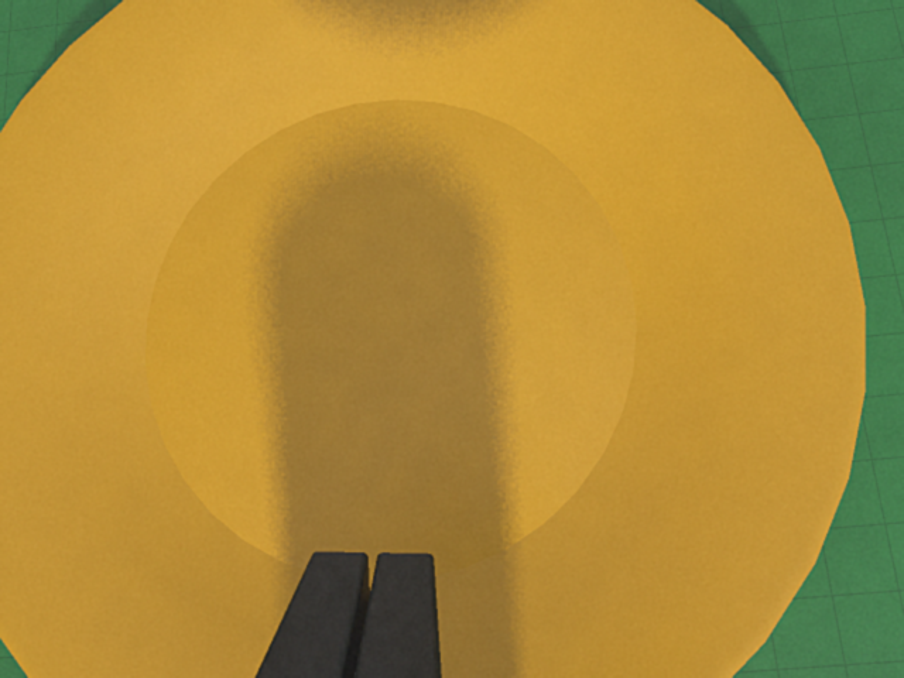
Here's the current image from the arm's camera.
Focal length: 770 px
How far must the jaws travel forward to reach the level of the plate at column 417, row 334?
a: 0.081 meters
b: 0.221 meters
c: 0.366 meters
d: 0.134 meters
=> d
Report fingertip-to-point column 60, row 668 range.
a: 0.139 meters
b: 0.078 meters
c: 0.248 meters
d: 0.445 meters
=> a
Which way should the end effector shift to line up with point column 372, row 420, left or right?
a: right
b: left
=> b
Sideways adjustment for point column 102, row 519?
a: 0.087 meters to the right
b: 0.087 meters to the left
=> b
How far ahead of the fingertips is point column 102, row 519, measured along the gripper's pointing direction?
a: 0.067 meters
b: 0.105 meters
=> b
how far forward must the claw go to be level with point column 372, row 420
a: 0.121 meters
b: 0.291 meters
c: 0.188 meters
d: 0.078 meters
=> a
